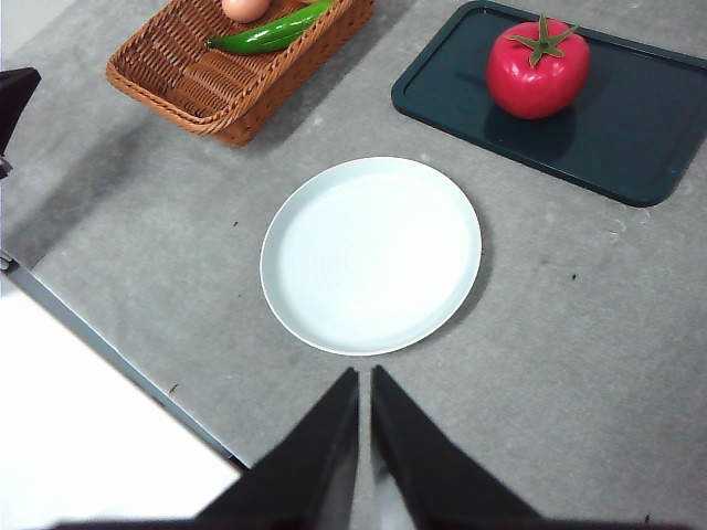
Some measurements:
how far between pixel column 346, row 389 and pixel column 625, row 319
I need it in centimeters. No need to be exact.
~32 cm.

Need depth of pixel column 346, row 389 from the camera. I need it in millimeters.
~108 mm.

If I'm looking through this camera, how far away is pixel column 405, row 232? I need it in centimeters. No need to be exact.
~42 cm.

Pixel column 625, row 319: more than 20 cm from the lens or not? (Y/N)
Y.

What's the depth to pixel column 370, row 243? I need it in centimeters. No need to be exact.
~43 cm.

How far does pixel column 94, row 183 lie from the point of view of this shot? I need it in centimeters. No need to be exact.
~54 cm.

